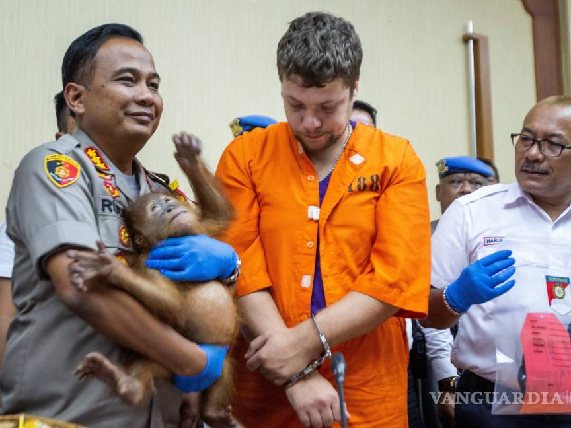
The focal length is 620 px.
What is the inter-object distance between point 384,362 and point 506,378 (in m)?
0.47

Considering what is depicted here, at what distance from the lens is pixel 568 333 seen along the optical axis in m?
1.87

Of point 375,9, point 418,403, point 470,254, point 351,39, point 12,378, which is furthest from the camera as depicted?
point 375,9

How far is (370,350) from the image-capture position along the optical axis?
1673 millimetres

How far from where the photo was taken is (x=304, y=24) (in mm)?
1652

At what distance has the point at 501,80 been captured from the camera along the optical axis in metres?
4.78

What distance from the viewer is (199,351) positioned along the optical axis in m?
1.41

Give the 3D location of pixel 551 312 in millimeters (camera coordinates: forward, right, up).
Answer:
(1933, 832, -309)

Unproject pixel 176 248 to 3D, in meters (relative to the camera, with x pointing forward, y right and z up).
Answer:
(1.48, -0.26, -0.08)

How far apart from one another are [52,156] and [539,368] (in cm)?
147

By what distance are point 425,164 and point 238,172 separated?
9.40 ft

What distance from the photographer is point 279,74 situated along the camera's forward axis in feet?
5.53

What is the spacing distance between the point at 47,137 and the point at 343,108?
186 centimetres

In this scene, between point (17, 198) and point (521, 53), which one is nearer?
point (17, 198)

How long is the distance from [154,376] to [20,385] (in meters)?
0.28

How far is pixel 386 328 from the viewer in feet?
5.66

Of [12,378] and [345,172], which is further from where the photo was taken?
[345,172]

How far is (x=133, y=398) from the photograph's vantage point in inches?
50.1

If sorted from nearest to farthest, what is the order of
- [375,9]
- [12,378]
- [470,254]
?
[12,378], [470,254], [375,9]

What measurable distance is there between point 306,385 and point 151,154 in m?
2.05

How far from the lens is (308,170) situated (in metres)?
1.74

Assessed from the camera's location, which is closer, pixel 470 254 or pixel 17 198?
pixel 17 198

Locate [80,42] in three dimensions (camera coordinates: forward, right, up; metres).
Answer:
(1.65, -0.55, 0.46)
